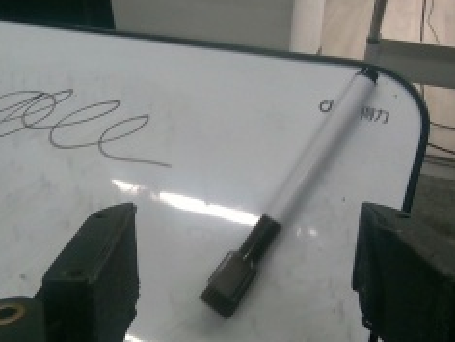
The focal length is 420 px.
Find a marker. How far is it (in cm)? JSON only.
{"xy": [234, 273], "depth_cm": 18.1}
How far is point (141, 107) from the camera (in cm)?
21.3
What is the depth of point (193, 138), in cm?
20.2
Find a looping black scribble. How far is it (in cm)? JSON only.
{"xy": [18, 111], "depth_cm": 23.5}
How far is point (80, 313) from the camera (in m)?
0.07
